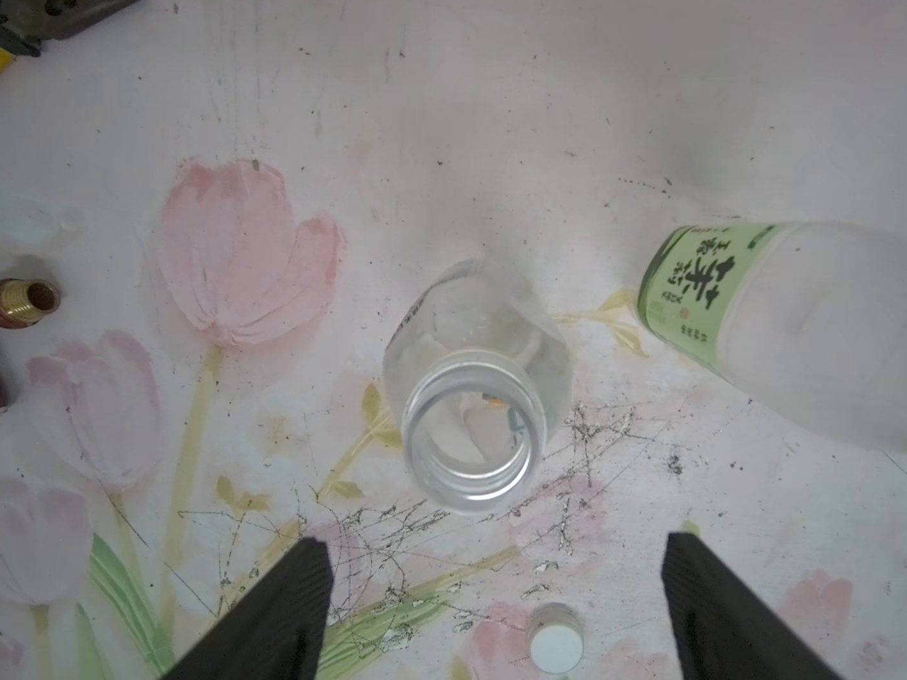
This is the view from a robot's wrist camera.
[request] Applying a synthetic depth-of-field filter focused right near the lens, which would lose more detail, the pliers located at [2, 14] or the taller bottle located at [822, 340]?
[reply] The pliers
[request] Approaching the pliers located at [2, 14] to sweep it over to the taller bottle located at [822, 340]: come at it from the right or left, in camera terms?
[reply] Left
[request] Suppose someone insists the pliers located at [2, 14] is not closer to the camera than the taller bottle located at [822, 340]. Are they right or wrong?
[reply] Right
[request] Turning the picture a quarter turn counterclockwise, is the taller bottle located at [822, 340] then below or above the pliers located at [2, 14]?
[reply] Above
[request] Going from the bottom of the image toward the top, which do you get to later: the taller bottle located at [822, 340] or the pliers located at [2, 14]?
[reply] The pliers
